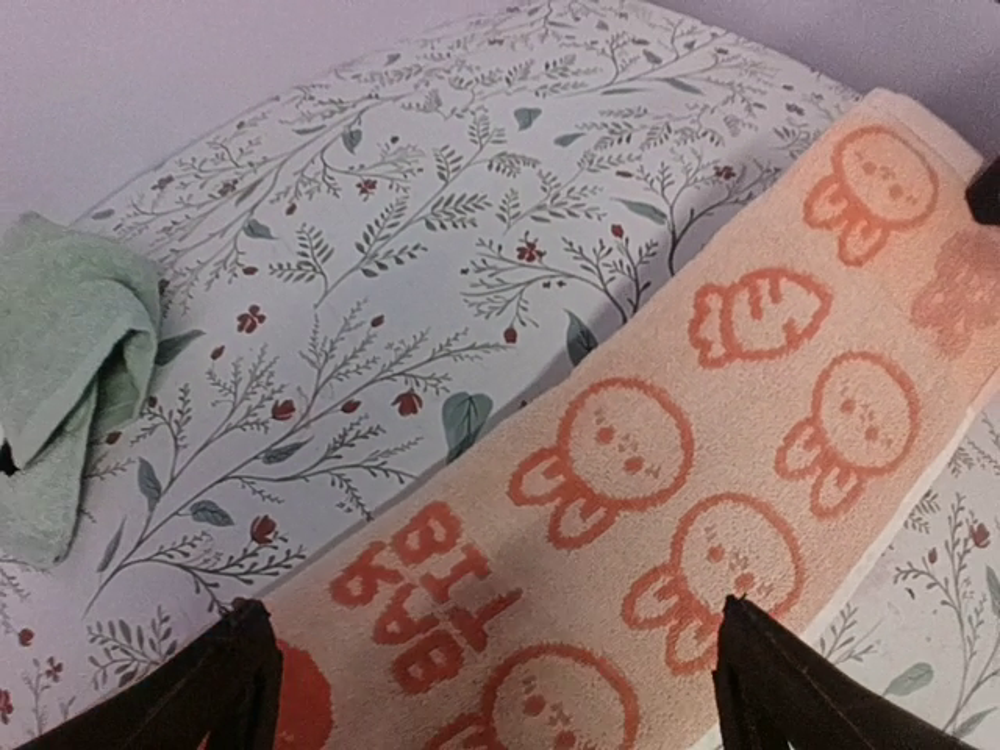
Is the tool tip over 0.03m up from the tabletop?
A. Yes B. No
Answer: A
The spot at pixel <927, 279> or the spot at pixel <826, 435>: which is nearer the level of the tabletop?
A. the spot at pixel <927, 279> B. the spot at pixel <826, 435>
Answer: B
